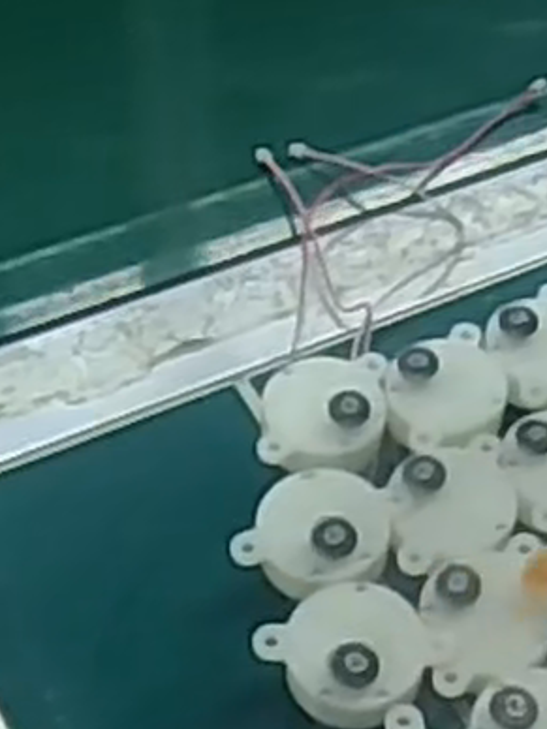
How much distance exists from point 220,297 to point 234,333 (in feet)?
0.050

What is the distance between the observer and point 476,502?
34.8 centimetres

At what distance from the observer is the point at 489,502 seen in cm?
34.8

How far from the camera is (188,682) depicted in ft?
1.116

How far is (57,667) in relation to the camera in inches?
13.47

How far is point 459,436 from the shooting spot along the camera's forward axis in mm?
361

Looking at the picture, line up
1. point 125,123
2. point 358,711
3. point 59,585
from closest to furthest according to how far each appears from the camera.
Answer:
point 358,711 → point 59,585 → point 125,123

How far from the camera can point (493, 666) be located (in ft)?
1.047

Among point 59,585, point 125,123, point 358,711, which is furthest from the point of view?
point 125,123

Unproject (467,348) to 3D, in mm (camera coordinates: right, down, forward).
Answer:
(52, -4, 381)

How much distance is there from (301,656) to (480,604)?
0.044 meters

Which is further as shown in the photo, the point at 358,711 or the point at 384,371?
the point at 384,371

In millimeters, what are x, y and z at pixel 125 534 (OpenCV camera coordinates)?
(-39, 44, 370)

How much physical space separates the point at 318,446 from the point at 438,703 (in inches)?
2.96

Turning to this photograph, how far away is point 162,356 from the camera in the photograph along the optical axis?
408mm

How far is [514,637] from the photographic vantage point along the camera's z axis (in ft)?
1.058

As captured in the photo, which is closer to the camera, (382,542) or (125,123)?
(382,542)

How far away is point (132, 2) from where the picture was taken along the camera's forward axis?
3.084ft

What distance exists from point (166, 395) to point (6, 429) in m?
0.045

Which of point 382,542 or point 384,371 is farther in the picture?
point 384,371

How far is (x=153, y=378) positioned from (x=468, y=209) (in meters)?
0.121

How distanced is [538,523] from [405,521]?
3.3 cm

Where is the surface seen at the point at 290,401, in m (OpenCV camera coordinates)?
(0.004, 0.010, 0.366)
